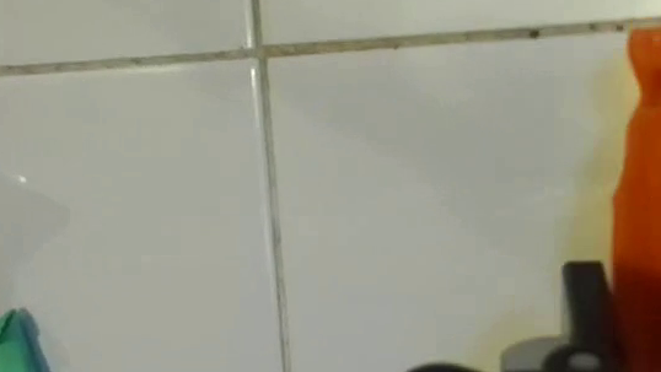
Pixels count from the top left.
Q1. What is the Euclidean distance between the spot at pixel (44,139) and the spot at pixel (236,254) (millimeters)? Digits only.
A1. 73

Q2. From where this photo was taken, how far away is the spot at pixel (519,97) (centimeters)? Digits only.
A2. 18.9

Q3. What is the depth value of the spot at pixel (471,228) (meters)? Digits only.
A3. 0.200

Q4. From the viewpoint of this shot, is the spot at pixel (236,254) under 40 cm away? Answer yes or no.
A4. Yes.

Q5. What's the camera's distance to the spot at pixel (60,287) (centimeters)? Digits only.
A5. 28.2

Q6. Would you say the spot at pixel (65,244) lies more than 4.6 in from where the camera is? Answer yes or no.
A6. Yes.

